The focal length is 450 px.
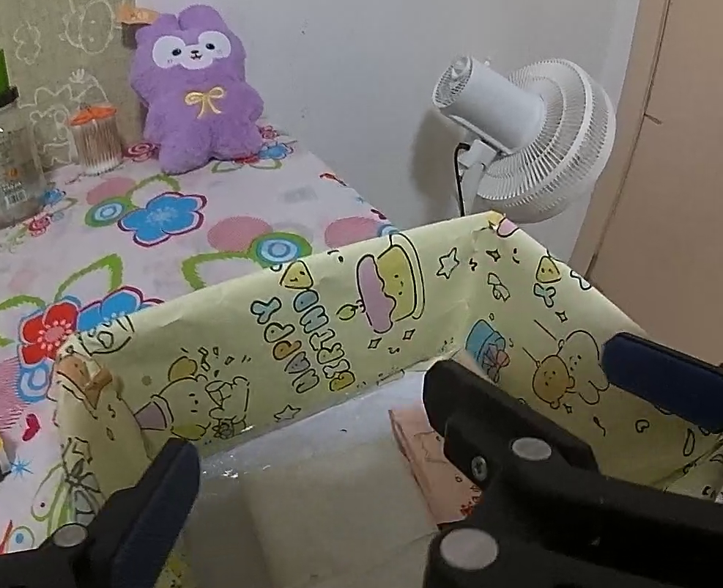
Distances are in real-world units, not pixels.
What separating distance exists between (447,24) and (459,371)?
72.8cm

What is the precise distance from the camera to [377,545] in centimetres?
14.7

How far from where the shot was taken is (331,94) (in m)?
0.640

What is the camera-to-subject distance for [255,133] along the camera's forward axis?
0.471 meters

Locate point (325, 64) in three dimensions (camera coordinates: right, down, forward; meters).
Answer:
(-0.050, -0.339, 0.605)

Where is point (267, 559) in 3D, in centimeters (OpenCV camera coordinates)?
(-3.4, 9.8, 14.4)

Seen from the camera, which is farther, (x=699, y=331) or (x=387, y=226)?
(x=699, y=331)

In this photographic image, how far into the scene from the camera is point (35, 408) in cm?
21.1

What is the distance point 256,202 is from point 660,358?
1.147 ft

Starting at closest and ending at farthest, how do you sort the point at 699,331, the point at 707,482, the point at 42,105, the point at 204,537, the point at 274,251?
the point at 707,482
the point at 204,537
the point at 274,251
the point at 42,105
the point at 699,331

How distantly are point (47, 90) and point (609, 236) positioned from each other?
4.078 feet

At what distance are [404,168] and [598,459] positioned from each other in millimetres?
700

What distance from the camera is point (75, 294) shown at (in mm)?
290

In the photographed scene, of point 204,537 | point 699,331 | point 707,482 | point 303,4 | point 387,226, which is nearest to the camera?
point 707,482

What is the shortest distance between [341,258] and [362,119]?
1.944 feet

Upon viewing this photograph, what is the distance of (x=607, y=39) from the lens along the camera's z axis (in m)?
0.800

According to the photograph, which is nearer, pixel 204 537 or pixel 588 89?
pixel 204 537

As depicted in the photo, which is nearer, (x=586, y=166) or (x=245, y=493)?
(x=245, y=493)

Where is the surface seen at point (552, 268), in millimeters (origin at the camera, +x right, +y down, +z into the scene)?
(80, -11, 177)

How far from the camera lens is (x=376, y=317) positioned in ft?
0.624

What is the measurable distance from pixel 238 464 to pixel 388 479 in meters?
0.068

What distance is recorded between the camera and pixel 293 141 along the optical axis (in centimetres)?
51.3

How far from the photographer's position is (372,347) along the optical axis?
0.654 feet
